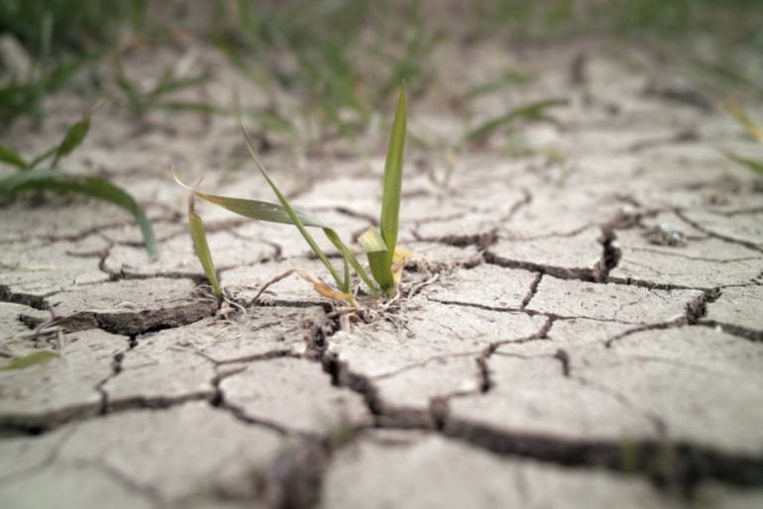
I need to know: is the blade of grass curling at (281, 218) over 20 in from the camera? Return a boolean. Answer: False
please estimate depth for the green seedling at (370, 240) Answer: 14.7 in.
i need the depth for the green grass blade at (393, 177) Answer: 14.8 in.
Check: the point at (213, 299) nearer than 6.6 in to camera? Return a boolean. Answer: False
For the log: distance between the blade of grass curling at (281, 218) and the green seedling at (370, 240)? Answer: 1.3 in.
